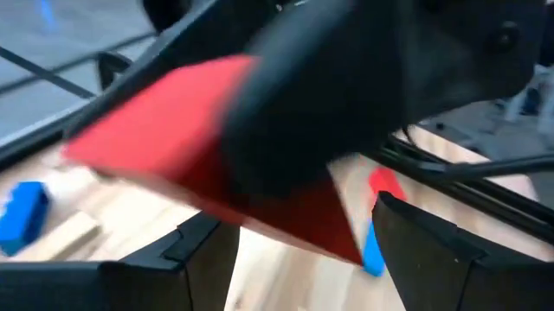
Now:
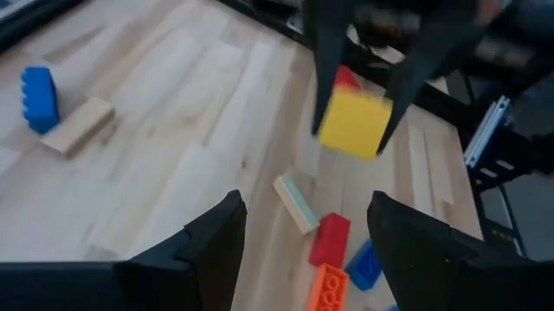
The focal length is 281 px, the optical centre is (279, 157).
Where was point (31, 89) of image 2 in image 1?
[13, 206]
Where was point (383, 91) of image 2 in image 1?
[441, 196]
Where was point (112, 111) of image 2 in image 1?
[98, 228]
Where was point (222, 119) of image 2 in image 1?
hidden
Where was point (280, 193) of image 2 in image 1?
out of view
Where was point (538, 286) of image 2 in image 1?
on the gripper
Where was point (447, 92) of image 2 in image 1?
[533, 197]
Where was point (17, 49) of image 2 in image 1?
[36, 160]
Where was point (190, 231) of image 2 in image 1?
on the gripper
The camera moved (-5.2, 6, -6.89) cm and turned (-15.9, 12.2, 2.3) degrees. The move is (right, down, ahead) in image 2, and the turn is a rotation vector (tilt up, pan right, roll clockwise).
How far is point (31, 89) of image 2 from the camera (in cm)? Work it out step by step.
Match in image 1: (13, 206)
Lens distortion: small
Without the rotation = (13, 206) rotated by (15.9, -12.2, -2.3) degrees = (-123, 145)
Parallax in x = -123 - 31 = -154 px
Pixels from centre = -123 - 279 = -402 px
Depth = (focal length * move right - pixels from centre * move ahead) / parallax = (281 * (-5.2) - (-402) * (-6.89)) / (-154) = (-1461.2 - 2769.78) / (-154) = -4230.98 / (-154) = 27.5 cm
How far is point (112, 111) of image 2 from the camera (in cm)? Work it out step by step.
Match in image 1: (98, 228)
Lens distortion: small
Without the rotation = (98, 228) rotated by (15.9, -12.2, -2.3) degrees = (10, 163)
Parallax in x = 10 - 112 = -102 px
Pixels from centre = 10 - 279 = -269 px
Depth = (focal length * move right - pixels from centre * move ahead) / parallax = (281 * (-5.2) - (-269) * (-6.89)) / (-102) = (-1461.2 - 1853.41) / (-102) = -3314.61 / (-102) = 32.5 cm
